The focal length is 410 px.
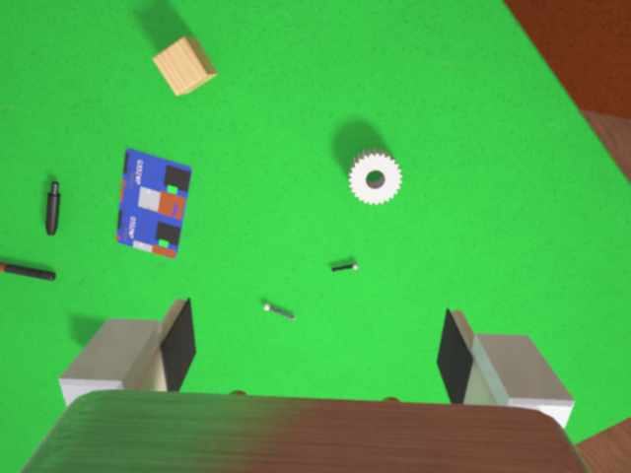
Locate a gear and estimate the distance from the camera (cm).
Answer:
(380, 185), 30.6 cm

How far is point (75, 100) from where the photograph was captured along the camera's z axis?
12.21 inches

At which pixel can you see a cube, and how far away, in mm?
(184, 65), 271 mm

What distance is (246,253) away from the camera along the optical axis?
13.91 inches

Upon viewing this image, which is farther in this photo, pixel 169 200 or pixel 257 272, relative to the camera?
pixel 257 272

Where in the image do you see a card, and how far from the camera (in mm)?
(152, 203), 339 mm

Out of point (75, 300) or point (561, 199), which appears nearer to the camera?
point (561, 199)

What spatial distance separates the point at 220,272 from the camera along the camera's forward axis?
0.362 m

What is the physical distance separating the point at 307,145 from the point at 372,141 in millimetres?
50

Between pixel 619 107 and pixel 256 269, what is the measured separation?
78.5cm

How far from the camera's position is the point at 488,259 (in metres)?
0.342

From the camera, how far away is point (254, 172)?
324 millimetres

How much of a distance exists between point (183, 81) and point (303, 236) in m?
0.147

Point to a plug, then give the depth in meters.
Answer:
[52, 209], 0.338 meters

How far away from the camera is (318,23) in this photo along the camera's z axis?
0.280 metres

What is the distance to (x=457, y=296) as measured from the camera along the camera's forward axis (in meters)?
0.357

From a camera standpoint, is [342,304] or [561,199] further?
[342,304]

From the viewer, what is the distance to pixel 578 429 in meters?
0.409

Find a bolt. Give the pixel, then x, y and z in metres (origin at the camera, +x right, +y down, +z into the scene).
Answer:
(345,267), at (0.026, 0.026, 0.348)

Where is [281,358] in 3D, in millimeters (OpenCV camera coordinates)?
(-33, 118, 396)

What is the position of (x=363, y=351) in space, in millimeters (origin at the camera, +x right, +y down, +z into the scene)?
(45, 109, 387)

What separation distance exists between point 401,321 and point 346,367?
7.3cm
